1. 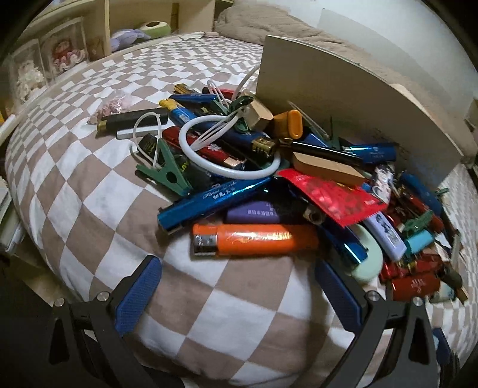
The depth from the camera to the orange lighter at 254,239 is 4.3 inches.
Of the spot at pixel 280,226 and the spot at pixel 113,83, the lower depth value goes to the spot at pixel 280,226.
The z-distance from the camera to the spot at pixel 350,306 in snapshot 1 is 2.5 inches.
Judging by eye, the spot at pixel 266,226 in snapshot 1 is 4.6 inches from the camera.
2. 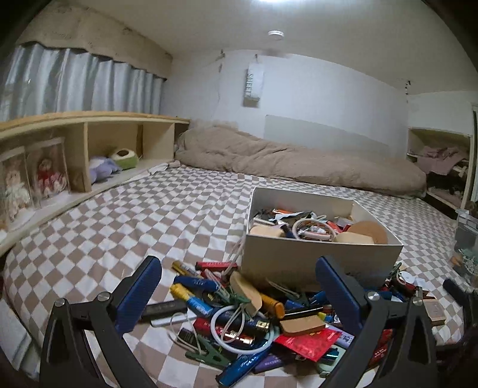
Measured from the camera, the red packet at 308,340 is 6.5 inches away.
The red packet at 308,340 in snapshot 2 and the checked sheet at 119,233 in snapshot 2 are 16.9 inches apart.
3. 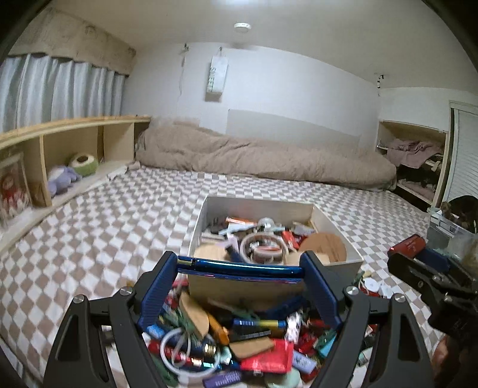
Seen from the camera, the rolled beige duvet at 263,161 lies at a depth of 43.1 inches.
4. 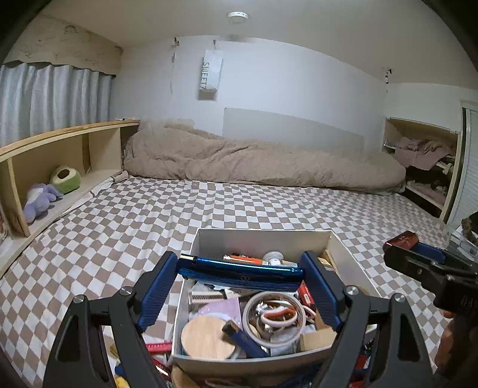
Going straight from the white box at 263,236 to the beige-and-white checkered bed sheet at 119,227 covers 17.2 inches.
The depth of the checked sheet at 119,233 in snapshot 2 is 14.6 inches.
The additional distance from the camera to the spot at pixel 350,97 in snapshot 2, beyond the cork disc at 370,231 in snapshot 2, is 31.4 inches.
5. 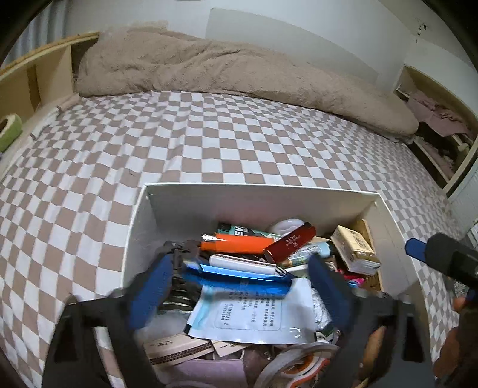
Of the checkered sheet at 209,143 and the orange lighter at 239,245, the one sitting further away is the checkered sheet.
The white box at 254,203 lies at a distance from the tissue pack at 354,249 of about 5.5 inches.
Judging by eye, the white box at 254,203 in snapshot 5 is 7.7 inches from the camera.
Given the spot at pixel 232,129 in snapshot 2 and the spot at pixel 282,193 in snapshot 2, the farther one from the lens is the spot at pixel 232,129 in snapshot 2.
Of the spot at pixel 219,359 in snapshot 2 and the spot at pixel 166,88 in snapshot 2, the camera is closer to the spot at pixel 219,359 in snapshot 2.
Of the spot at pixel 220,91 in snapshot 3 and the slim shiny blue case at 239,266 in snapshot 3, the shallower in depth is the slim shiny blue case at 239,266 in snapshot 3.
